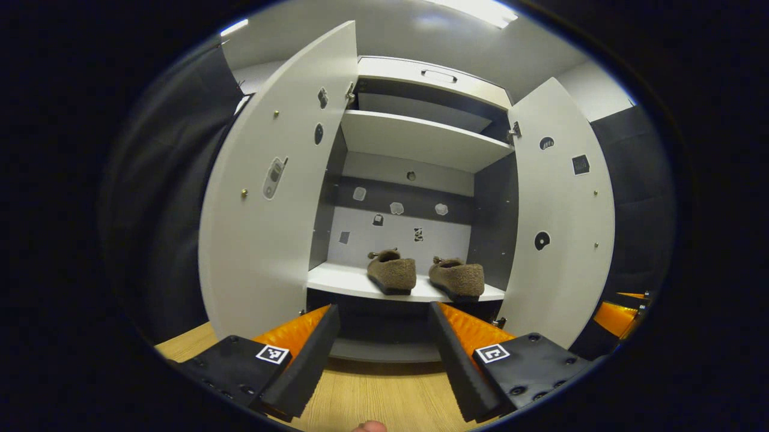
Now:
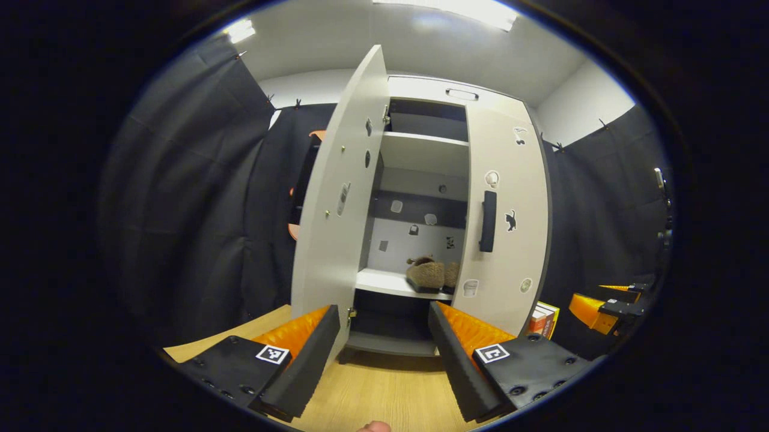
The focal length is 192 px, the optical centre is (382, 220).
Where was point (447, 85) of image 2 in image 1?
[424, 67]
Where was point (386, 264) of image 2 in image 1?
[347, 259]
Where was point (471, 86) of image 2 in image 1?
[450, 70]
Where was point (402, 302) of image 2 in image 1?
[369, 304]
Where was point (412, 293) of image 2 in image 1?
[378, 294]
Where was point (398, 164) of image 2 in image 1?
[364, 147]
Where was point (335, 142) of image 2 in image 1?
[264, 103]
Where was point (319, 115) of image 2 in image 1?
hidden
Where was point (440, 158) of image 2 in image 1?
[410, 141]
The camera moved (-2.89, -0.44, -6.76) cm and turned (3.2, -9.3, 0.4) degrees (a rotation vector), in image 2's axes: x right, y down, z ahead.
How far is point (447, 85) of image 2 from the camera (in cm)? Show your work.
Same point in image 1: (424, 67)
Lens distortion: too large to triangulate
Depth ≈ 49.6 cm
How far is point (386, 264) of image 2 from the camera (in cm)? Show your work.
Same point in image 1: (347, 259)
Lens distortion: too large to triangulate
Depth ≈ 73.2 cm
